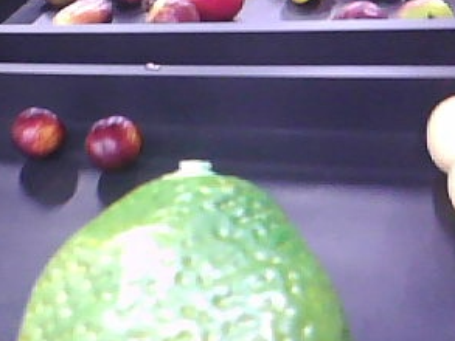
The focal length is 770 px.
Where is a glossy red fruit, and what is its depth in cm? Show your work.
Location: (38, 127)
Opposite edges: (19, 113), (56, 149)
Size in pixels = sqrt((56 - 19)^2 + (149 - 113)^2) = 52 px
Real size: about 5.8 cm
Distance from the camera = focal length * real size / size in pixels = 770 * 5.8 / 52 = 85.9 cm
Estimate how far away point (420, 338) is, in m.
0.597
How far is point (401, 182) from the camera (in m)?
0.771
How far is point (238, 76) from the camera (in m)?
0.867
